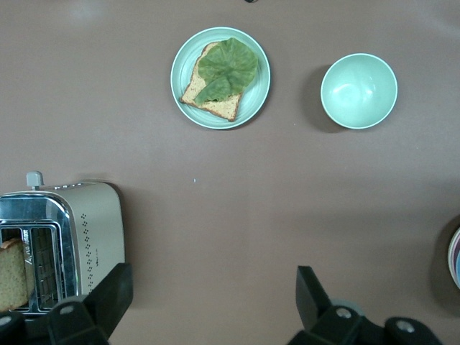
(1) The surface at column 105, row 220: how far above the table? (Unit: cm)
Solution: 7.9cm
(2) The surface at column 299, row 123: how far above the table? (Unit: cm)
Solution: 0.0cm
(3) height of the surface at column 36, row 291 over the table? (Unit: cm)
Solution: 16.4cm
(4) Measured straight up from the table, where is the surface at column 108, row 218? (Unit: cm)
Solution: 6.7cm
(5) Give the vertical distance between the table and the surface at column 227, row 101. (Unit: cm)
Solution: 2.3cm
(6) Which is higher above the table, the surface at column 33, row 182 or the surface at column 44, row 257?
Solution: The surface at column 44, row 257
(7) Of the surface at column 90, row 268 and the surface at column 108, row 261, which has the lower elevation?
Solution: The surface at column 108, row 261
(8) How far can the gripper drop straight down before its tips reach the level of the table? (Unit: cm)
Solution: 42.3cm
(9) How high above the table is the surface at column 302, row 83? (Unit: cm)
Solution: 0.0cm
